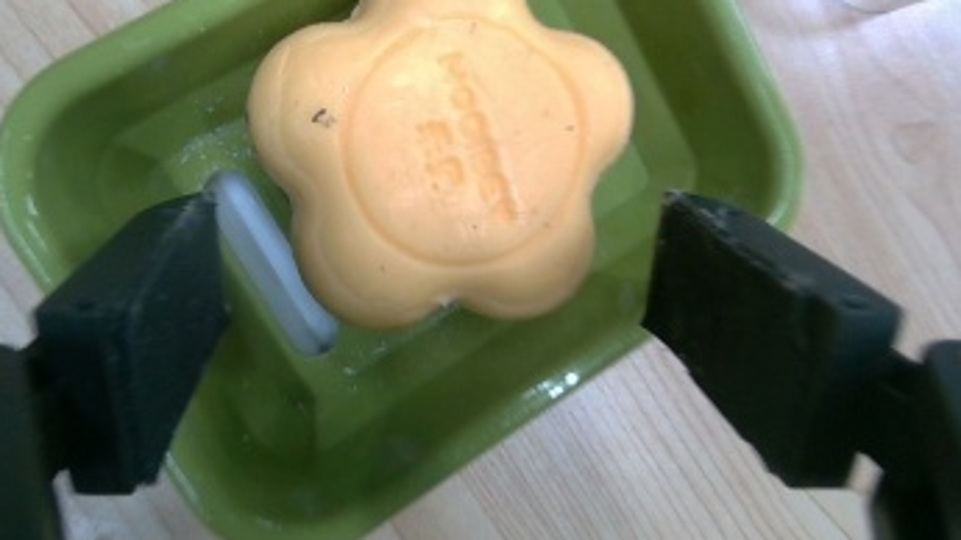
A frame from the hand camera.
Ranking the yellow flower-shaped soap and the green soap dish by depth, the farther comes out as the green soap dish.
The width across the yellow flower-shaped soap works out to 5 centimeters.
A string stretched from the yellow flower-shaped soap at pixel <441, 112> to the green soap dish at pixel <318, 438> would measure 8 centimeters.
